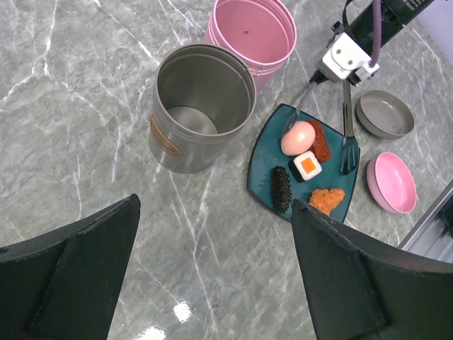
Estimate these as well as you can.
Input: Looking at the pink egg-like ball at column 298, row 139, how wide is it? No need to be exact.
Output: 4 cm
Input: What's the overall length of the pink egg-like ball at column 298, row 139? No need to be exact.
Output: 6 cm
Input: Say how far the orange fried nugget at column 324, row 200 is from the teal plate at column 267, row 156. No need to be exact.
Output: 11 cm
